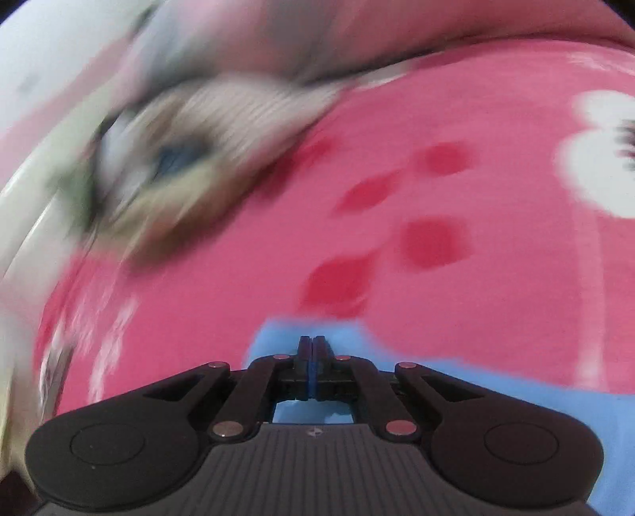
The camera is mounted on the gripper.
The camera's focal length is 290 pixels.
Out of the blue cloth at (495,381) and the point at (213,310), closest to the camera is the blue cloth at (495,381).
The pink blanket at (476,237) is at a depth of 15.7 cm.
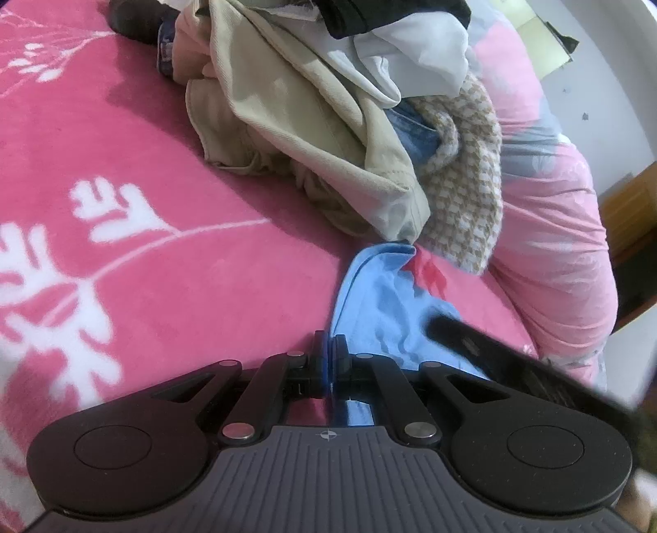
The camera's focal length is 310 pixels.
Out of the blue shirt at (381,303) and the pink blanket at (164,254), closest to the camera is the pink blanket.
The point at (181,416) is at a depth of 6.4 cm.
